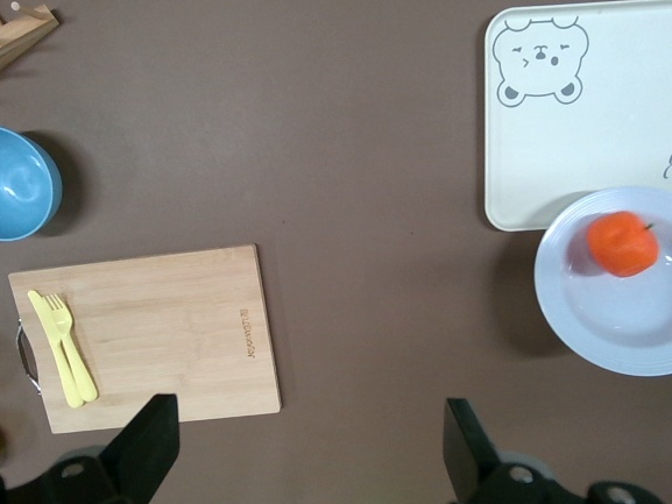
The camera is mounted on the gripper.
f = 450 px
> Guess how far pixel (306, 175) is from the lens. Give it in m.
Estimated at 0.574 m.
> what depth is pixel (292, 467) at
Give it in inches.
Approximately 25.9 in.
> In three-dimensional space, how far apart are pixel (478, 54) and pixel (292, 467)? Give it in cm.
Somewhere around 61.4 cm.
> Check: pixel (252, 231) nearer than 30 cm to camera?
No.
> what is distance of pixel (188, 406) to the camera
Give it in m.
Its depth is about 0.625 m.
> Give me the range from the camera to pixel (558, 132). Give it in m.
The depth is 0.557 m.
